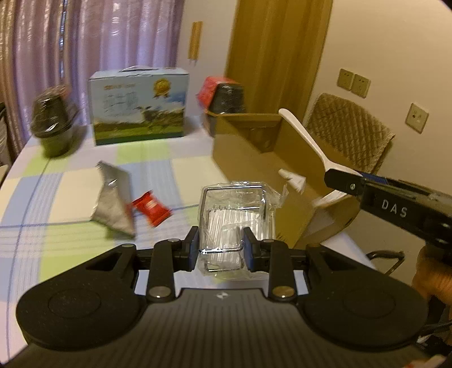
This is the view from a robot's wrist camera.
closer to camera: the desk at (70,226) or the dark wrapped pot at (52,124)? Of the two, the desk at (70,226) and the dark wrapped pot at (52,124), the one nearest the camera is the desk.
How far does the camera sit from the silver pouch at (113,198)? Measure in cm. The silver pouch at (113,198) lies at roughly 33.4 centimeters from the camera.
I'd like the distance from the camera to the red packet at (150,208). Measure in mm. Seen from the camera, the red packet at (150,208) lies at a depth of 378 millimeters.
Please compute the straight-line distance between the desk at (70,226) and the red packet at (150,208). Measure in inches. Measured in 3D, the distance from the desk at (70,226) to the red packet at (150,208) is 6.7 inches.
